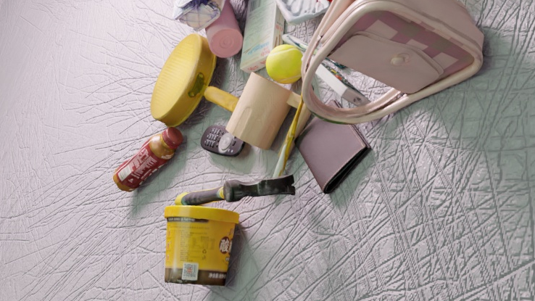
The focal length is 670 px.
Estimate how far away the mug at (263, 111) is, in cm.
107.1
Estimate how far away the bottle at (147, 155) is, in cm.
131.3
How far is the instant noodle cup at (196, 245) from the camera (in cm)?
103.8
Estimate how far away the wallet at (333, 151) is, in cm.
97.8
